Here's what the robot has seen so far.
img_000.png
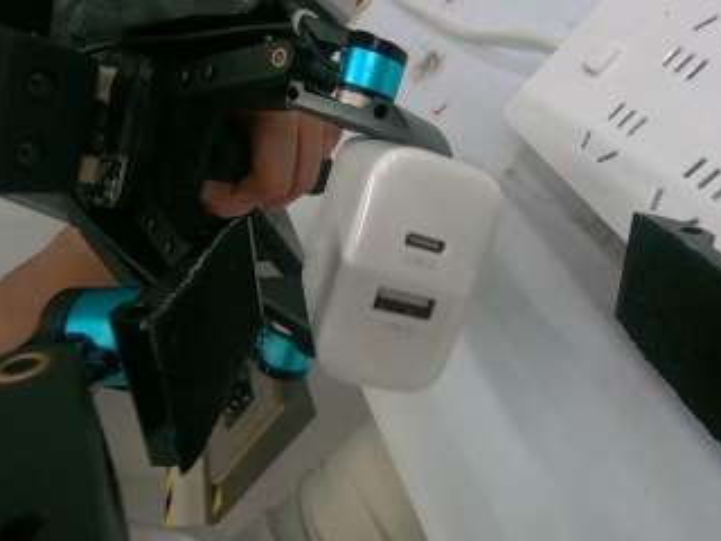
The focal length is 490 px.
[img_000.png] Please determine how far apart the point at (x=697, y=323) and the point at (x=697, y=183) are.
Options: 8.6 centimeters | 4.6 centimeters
8.6 centimeters

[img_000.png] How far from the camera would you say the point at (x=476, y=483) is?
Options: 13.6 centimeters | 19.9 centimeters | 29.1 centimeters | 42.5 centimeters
19.9 centimeters

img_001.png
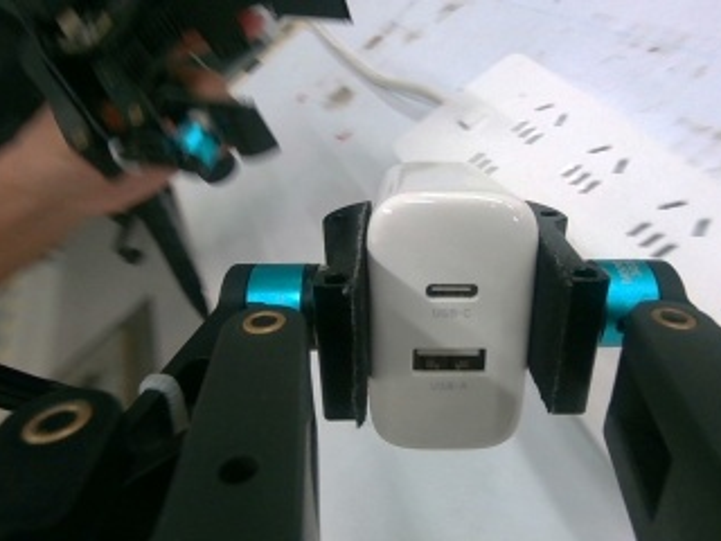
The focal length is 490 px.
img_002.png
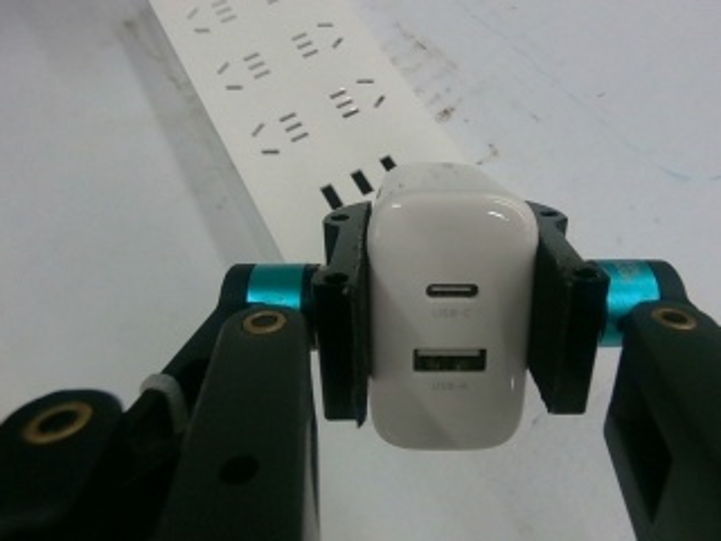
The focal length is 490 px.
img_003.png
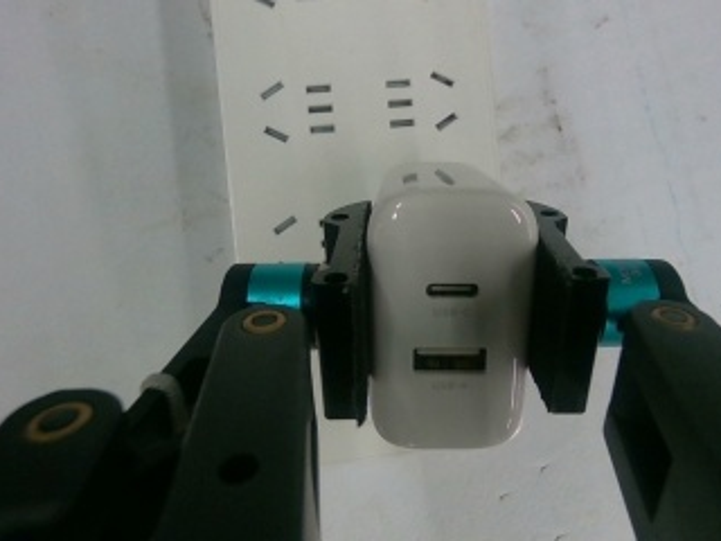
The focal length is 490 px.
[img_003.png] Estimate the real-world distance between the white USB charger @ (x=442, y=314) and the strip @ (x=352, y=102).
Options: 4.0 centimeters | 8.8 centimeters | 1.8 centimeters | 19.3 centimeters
8.8 centimeters

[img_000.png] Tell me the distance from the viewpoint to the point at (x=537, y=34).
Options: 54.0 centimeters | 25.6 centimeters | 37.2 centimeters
25.6 centimeters

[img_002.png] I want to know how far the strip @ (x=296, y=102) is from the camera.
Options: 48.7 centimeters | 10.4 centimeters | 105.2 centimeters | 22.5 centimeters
22.5 centimeters

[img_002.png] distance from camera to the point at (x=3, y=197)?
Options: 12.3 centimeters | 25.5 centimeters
25.5 centimeters

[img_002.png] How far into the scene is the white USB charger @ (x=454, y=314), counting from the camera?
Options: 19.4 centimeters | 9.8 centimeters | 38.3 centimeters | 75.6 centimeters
9.8 centimeters

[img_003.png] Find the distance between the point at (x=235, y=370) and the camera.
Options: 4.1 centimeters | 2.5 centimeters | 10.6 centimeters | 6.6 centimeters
6.6 centimeters

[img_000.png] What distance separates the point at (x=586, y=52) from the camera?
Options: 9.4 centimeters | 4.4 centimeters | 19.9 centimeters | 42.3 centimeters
19.9 centimeters

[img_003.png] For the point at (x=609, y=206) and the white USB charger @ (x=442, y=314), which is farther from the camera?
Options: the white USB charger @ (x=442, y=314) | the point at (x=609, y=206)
the point at (x=609, y=206)

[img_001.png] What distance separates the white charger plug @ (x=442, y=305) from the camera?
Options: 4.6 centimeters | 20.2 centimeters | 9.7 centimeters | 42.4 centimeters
9.7 centimeters

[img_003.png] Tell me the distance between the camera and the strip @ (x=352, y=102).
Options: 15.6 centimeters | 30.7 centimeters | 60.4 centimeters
15.6 centimeters

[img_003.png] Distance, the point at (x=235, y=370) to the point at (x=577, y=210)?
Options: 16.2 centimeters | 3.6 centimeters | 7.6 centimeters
16.2 centimeters

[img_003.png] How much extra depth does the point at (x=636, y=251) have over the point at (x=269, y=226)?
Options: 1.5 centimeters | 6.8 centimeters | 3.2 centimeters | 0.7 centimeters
3.2 centimeters

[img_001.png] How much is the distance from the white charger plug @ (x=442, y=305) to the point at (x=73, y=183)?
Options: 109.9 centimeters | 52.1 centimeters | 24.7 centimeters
24.7 centimeters

